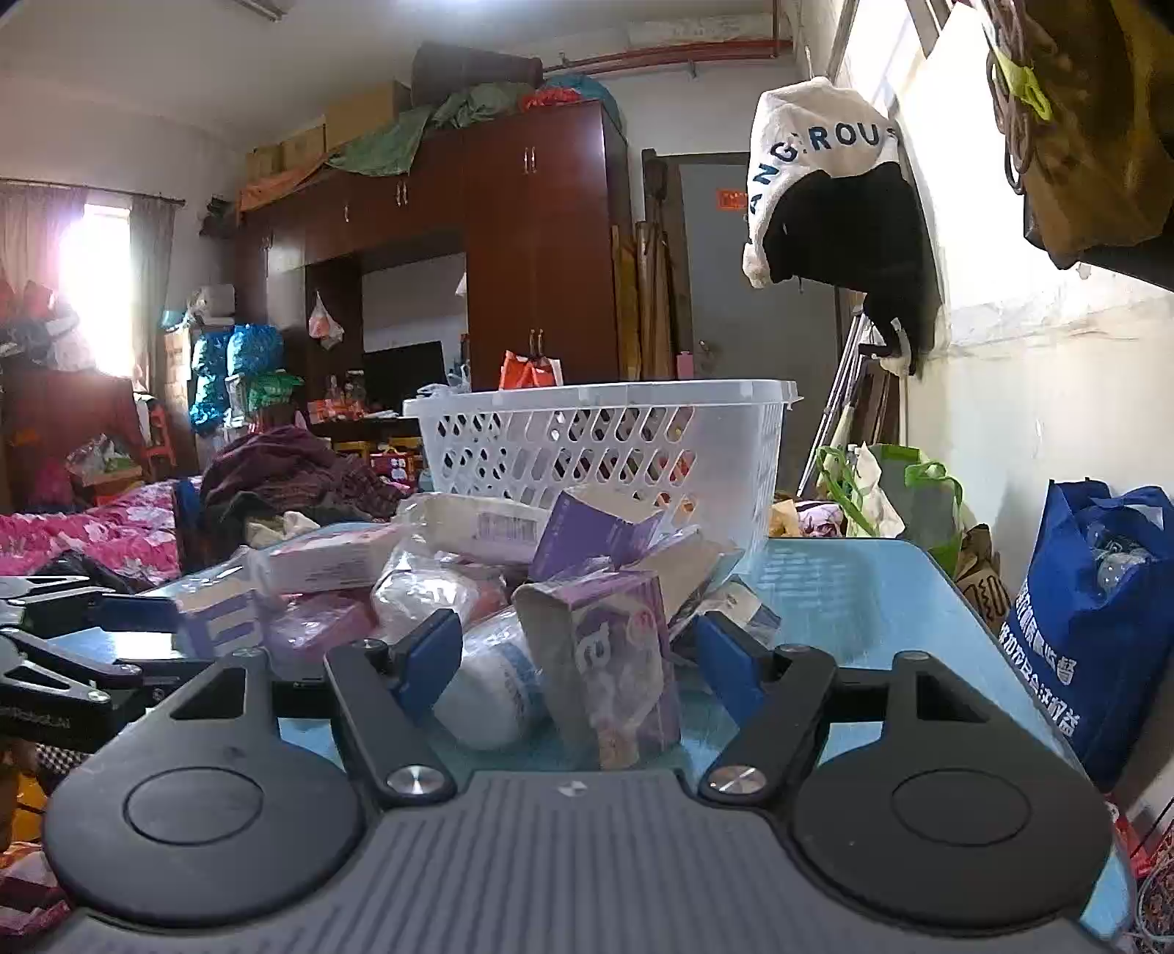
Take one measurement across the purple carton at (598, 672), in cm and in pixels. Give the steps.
True size ≈ 4.1 cm
Opposite edges: (542, 682), (668, 660)
Size in pixels = √((668 - 542)² + (682 - 660)²) = 128 px
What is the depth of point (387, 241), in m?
2.666
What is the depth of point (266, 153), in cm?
277.8
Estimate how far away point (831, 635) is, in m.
0.254
